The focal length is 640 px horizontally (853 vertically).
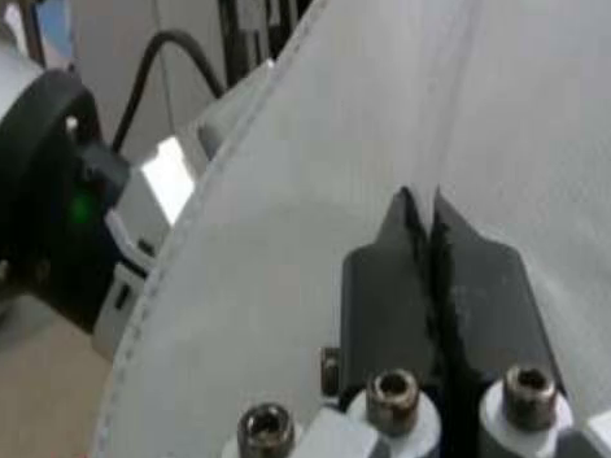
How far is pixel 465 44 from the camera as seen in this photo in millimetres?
156

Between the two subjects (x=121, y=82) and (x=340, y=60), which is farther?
(x=121, y=82)

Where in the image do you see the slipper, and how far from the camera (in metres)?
(571, 90), 0.150 metres

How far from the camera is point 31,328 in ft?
5.024

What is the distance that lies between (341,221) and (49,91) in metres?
0.136

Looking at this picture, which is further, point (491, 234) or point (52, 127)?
point (52, 127)

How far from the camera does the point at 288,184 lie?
0.157 meters

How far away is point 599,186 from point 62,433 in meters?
1.132

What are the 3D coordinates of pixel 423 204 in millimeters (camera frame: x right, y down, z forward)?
(27, -4, 141)

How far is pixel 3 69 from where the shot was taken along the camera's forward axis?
0.760 ft

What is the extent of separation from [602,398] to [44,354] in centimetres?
142.3

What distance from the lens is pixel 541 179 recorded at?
0.143 metres

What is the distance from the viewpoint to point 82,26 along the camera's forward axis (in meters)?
2.177

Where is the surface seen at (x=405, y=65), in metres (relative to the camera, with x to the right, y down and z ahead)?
(0.026, -0.031, 0.158)

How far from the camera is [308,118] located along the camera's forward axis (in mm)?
161

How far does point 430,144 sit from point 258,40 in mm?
2358

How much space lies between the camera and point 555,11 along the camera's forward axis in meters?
0.158

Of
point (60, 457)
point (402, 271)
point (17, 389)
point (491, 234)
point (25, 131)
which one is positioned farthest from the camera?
point (17, 389)
